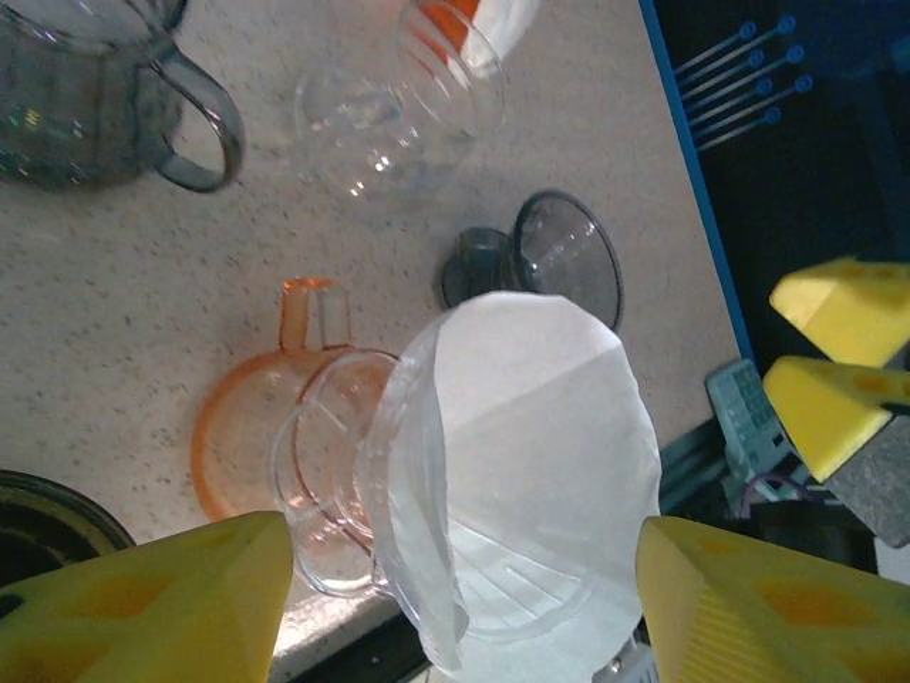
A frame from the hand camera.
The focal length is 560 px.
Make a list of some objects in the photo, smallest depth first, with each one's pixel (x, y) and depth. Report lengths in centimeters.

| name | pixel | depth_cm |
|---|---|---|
| dark round plate | [46, 525] | 16.5 |
| white paper coffee filter | [518, 551] | 17.8 |
| gray glass pitcher | [76, 110] | 20.5 |
| clear glass | [386, 120] | 27.9 |
| orange glass mug | [280, 380] | 29.2 |
| clear glass | [559, 246] | 39.1 |

